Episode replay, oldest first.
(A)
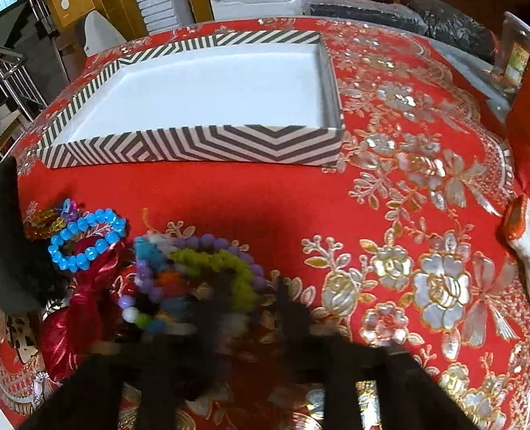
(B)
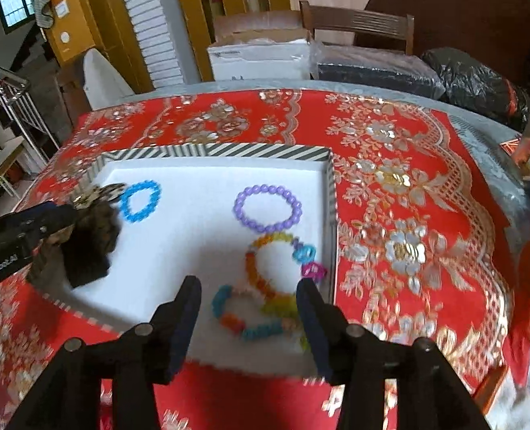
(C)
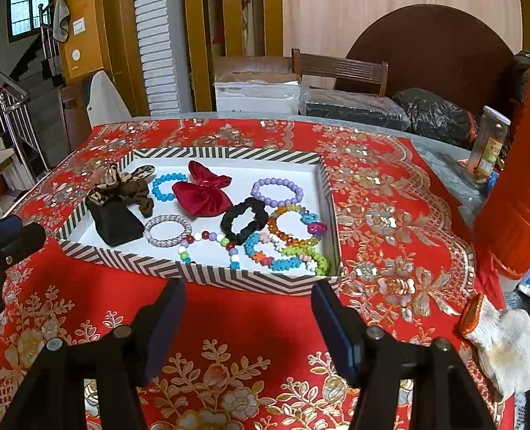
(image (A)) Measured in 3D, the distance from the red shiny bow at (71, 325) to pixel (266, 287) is 12 cm.
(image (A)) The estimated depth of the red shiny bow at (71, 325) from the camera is 10 cm.
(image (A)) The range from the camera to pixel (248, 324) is 12 cm.
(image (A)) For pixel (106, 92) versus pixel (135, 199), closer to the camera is pixel (135, 199).
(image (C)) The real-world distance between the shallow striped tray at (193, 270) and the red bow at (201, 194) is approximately 12 cm.
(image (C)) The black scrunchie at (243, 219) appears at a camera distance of 30 cm.
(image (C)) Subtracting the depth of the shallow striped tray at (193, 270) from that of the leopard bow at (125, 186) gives 7 cm.
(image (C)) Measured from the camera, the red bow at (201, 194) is 31 cm away.
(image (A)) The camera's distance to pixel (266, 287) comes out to 13 cm.
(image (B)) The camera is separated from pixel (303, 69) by 51 cm.
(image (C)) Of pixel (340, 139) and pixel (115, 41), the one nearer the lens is pixel (340, 139).
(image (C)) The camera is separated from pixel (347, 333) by 8 cm.
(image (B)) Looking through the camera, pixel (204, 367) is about 17 cm away.
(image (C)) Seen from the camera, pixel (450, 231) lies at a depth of 29 cm.
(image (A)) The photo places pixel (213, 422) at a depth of 9 cm.
